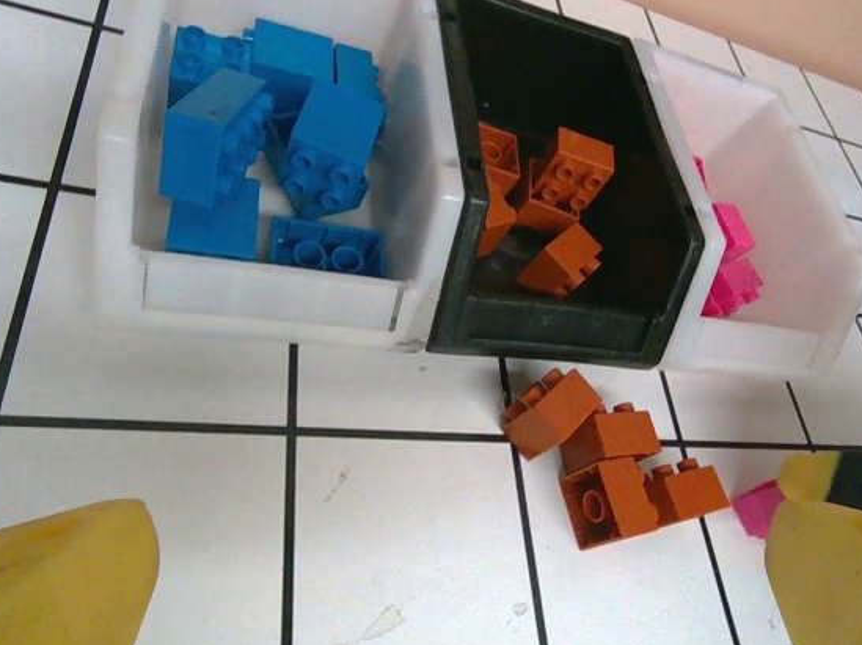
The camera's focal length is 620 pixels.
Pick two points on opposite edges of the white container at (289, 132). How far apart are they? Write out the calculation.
Real size ≈ 12.1 cm
Opposite edges: (103, 119), (455, 145)
Size in pixels = √((455 − 103)² + (145 − 119)²) = 353 px
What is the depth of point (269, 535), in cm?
22.2
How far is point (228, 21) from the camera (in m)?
0.296
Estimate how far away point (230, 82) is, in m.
0.242
